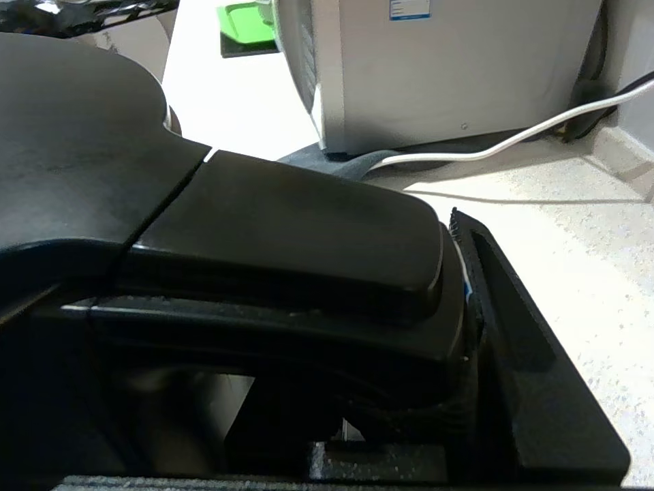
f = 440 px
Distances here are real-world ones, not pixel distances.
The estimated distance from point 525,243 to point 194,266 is 0.457 metres.
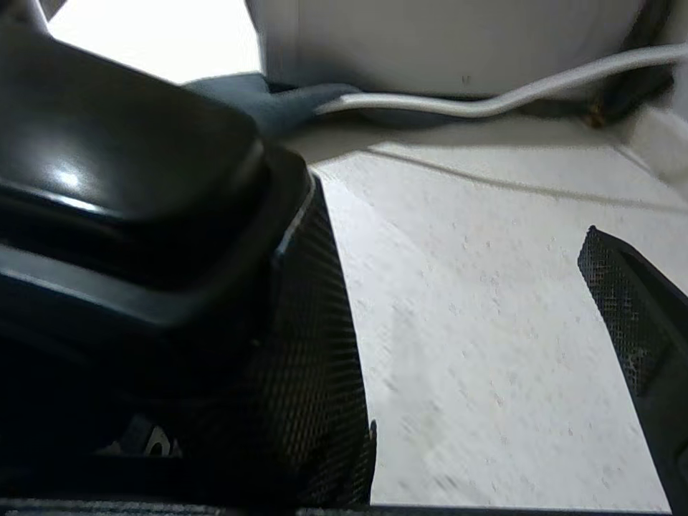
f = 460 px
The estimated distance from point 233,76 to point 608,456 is 0.381 metres.
